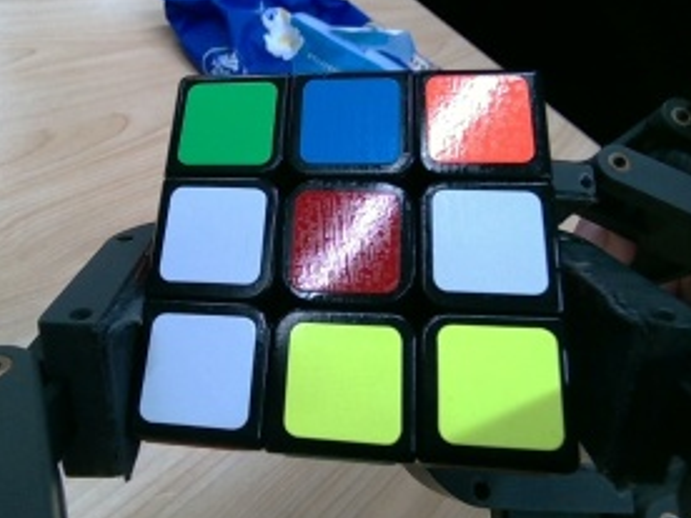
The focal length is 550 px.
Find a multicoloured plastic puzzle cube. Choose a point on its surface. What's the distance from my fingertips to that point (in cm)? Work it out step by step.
Where the fingertips would meet: pixel (333, 259), depth: about 11.2 cm
Multicoloured plastic puzzle cube: pixel (354, 341), depth: about 7.8 cm
Ahead = object depth - fingertip depth = 7.8 - 11.2 = -3.4 cm
Right of the fingertips: about 0.0 cm
Down from the fingertips: about 1.1 cm
Distance = sqrt(ahead^2 + right^2 + down^2) = sqrt((-3.4)^2 + 0.0^2 + 1.1^2) = 3.6 cm
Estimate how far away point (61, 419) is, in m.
0.072
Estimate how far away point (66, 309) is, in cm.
7.5
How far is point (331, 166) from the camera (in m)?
0.086
